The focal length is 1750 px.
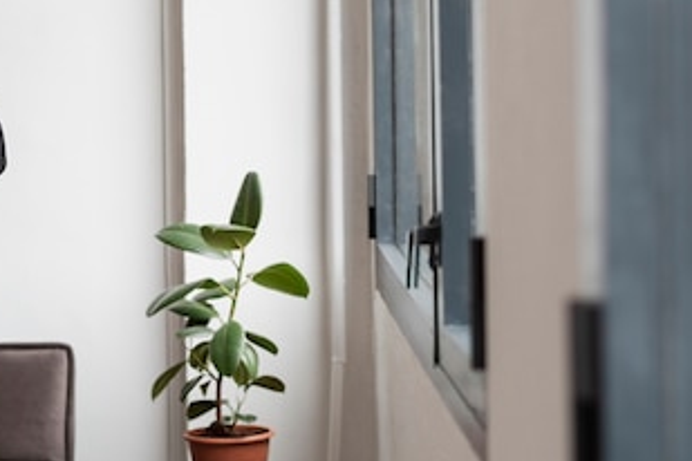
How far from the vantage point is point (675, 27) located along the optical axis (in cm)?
109

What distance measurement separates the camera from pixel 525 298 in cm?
150

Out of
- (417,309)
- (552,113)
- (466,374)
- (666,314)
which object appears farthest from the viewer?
(417,309)

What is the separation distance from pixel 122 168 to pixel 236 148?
1.10 feet

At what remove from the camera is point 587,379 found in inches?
45.6

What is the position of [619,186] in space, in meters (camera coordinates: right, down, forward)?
(0.17, -0.03, 1.10)

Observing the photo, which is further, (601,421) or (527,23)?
(527,23)

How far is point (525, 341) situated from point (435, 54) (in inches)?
55.2

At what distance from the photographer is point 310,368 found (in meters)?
4.10

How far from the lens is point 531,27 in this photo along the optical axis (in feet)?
4.68

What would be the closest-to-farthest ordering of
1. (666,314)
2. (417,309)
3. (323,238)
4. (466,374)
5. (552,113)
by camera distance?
(666,314)
(552,113)
(466,374)
(417,309)
(323,238)

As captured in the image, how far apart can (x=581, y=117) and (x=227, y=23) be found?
9.59 feet

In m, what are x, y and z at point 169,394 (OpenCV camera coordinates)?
(-0.43, 0.40, 4.29)

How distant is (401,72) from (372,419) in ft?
3.16

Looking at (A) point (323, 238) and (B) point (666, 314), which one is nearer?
(B) point (666, 314)

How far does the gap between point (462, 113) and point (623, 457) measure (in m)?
1.35

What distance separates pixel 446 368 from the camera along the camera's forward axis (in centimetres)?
244

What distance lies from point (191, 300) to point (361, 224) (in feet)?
1.57

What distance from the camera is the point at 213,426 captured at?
3635 mm

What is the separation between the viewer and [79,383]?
169 inches

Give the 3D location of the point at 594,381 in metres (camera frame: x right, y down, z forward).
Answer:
(0.16, 0.10, 1.15)

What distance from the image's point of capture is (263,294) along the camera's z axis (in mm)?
4099

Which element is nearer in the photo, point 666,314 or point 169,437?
point 666,314
